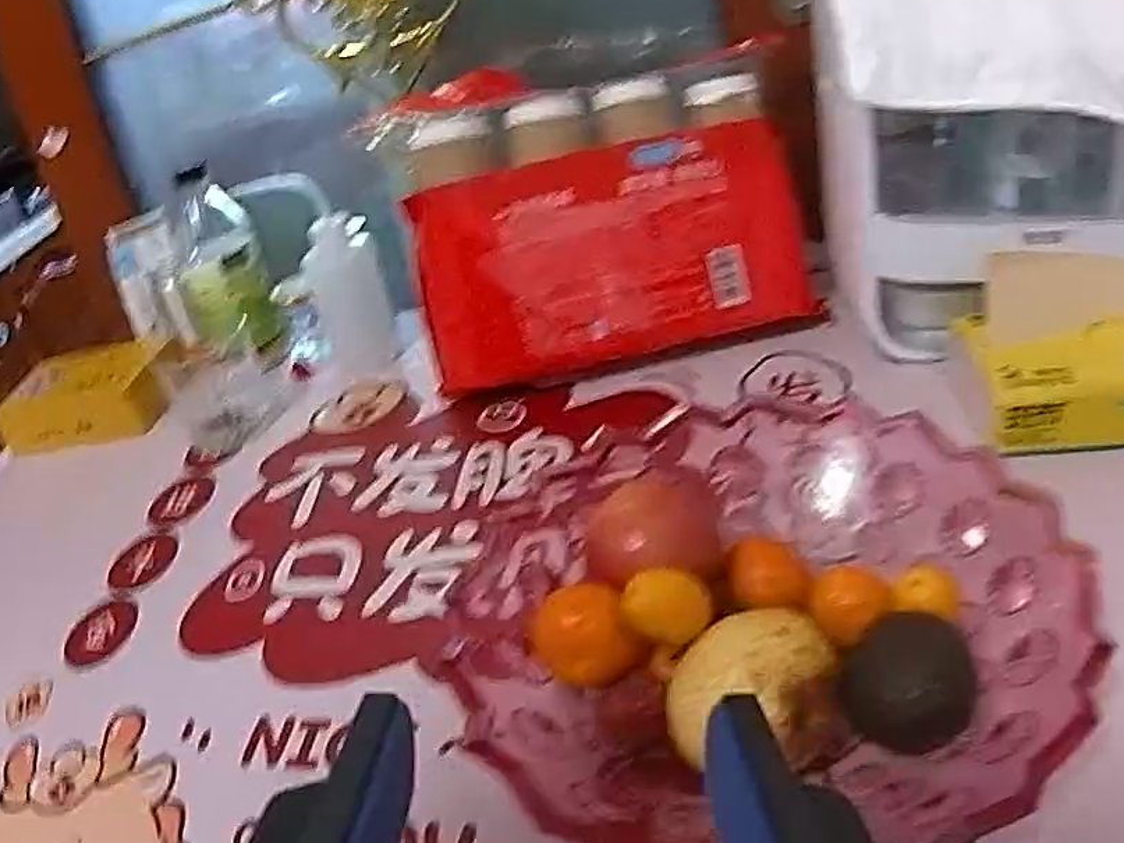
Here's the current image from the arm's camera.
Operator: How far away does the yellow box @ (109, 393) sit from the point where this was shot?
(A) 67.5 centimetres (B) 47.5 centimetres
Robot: A
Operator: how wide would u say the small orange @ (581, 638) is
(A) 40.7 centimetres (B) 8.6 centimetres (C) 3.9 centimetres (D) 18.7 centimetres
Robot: C
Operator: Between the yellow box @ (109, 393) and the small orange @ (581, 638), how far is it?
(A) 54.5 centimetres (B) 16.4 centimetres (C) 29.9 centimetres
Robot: A
